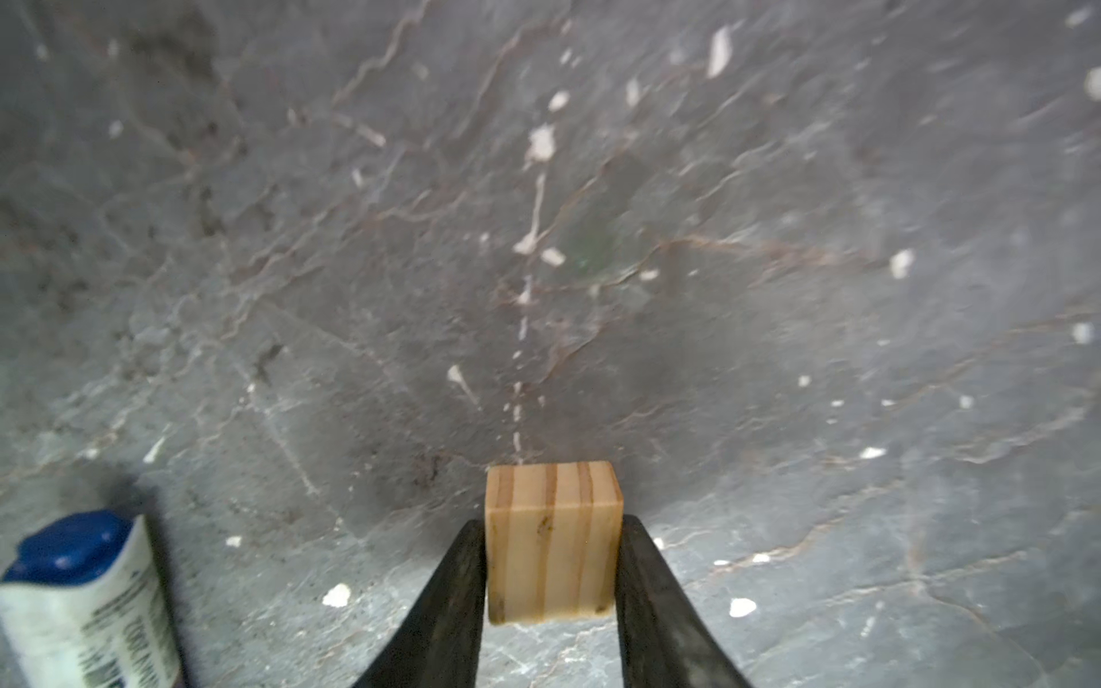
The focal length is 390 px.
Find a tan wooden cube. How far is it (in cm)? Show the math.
Location: (552, 505)
Edge pixels: (486, 545), (619, 540)
Apparent span = sqrt((619 - 486)**2 + (545 - 540)**2) = 133 px
Physical span ~ 3.0 cm
Depth = focal length * physical span / apparent span = 390 * 3.0 / 133 = 8.8 cm
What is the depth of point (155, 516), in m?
0.087
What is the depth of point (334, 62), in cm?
6.8
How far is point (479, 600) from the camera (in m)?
0.088
